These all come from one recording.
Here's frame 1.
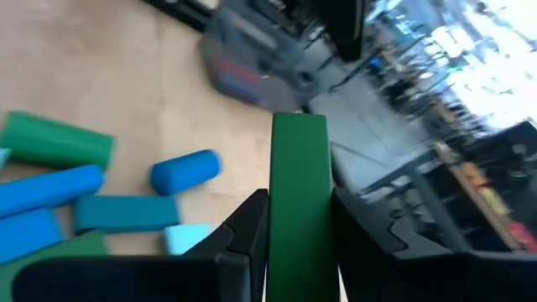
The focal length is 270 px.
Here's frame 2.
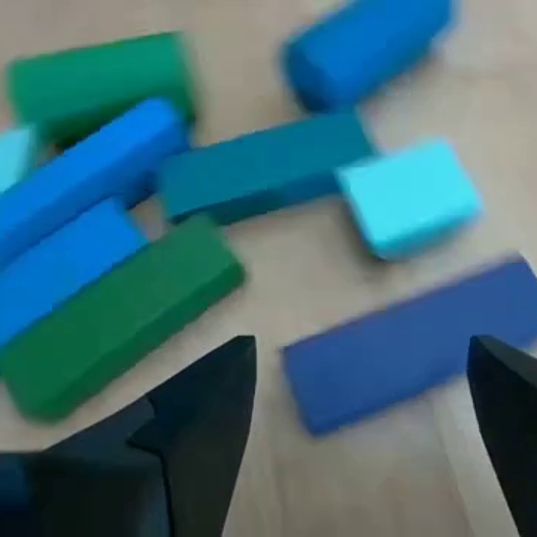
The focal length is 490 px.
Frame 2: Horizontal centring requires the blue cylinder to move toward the left.
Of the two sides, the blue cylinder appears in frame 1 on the left.
